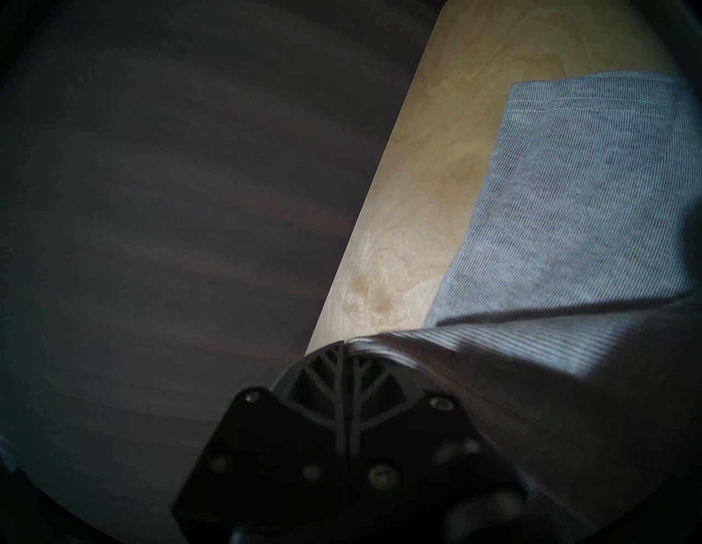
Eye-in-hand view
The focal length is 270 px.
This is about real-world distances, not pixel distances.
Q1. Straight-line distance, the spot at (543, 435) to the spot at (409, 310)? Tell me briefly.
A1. About 115 millimetres apart.

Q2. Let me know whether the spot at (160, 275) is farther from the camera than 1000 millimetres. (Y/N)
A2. N

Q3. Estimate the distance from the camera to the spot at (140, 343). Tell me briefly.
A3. It's roughly 750 millimetres from the lens.

